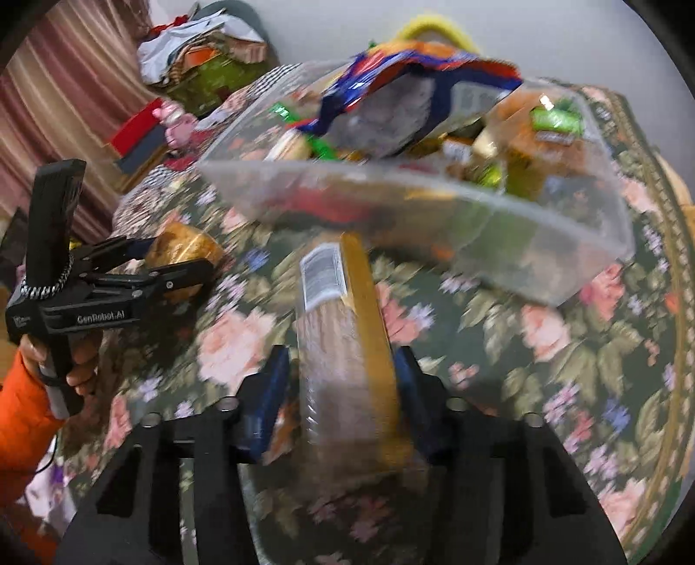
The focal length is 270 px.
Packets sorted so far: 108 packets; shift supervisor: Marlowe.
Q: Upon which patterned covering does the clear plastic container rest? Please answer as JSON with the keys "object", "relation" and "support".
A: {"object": "clear plastic container", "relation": "on", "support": "floral cloth"}
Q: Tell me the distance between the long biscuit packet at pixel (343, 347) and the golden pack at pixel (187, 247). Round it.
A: approximately 6 in
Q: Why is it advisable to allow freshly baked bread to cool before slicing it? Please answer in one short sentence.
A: Cooling allows the crumb to set, so that the bread slices cleanly without becoming gummy.
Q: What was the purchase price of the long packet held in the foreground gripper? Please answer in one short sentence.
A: The price of the packet cannot be determined from the photo.
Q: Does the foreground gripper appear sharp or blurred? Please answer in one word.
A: Blurred
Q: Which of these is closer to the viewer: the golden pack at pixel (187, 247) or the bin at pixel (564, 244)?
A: the bin
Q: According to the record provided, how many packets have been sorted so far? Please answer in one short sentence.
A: According to the record, 108 packets have been sorted so far.
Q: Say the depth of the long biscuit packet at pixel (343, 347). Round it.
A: approximately 4 in
